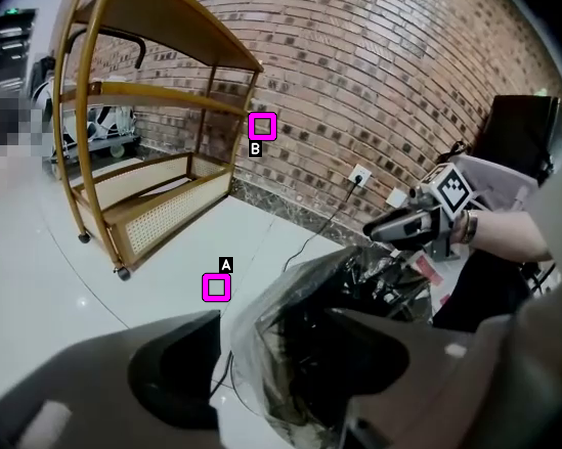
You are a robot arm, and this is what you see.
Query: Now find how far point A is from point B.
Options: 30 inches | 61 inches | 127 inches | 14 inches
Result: 30 inches
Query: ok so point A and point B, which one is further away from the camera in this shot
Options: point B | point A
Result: point B
